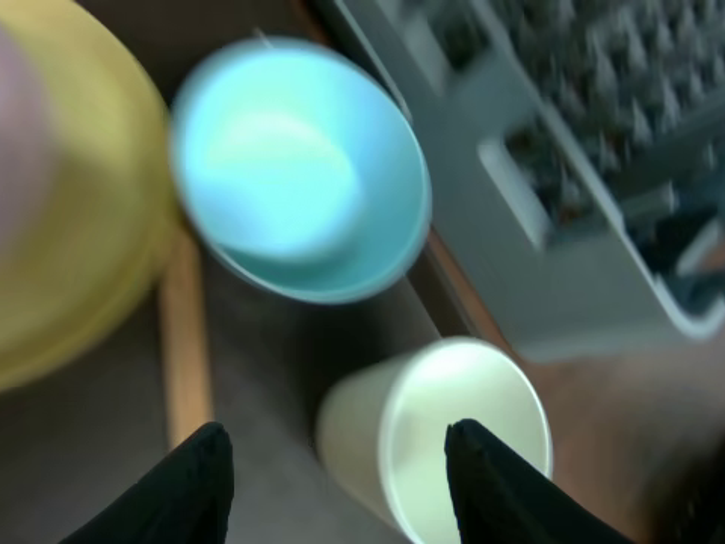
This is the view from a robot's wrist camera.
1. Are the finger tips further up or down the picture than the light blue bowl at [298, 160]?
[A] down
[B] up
[A] down
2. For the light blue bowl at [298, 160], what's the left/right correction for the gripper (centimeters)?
left: 1.9 centimeters
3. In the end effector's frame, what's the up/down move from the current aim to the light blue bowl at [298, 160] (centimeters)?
up: 1.0 centimeters
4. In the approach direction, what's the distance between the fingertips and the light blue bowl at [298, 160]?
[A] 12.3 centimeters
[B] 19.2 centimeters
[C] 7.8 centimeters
[B] 19.2 centimeters
